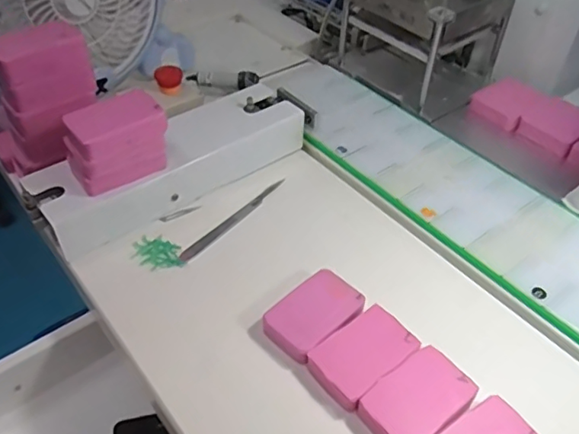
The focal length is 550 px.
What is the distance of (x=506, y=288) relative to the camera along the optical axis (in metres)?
0.436

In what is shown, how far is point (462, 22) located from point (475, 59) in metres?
0.155

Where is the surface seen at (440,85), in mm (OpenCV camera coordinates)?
(182, -158, 659)

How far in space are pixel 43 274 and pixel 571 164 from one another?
1505 millimetres

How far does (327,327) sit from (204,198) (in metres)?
0.187

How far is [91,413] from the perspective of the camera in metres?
0.463

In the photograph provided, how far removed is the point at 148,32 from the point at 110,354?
0.351 meters

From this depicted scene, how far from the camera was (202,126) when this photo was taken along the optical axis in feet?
1.699

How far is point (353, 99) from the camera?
62.2 centimetres

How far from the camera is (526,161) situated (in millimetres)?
586

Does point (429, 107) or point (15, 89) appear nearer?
point (15, 89)

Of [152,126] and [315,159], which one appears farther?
[315,159]

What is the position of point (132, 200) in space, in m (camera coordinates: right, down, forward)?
(-0.133, -0.014, 0.464)

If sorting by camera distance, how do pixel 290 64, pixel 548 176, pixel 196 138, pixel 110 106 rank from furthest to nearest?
1. pixel 290 64
2. pixel 548 176
3. pixel 196 138
4. pixel 110 106

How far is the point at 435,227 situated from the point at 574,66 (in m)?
0.333

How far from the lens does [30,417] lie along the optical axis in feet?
1.536

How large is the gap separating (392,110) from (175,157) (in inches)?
10.24

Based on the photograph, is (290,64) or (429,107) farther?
(290,64)

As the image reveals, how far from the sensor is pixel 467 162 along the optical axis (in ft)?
1.799

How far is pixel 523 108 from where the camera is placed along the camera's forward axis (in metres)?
0.605

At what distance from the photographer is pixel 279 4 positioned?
2.829ft

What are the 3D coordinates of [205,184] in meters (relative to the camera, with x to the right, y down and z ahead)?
(-0.078, -0.030, 0.505)

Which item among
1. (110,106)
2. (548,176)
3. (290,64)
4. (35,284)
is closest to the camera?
(110,106)
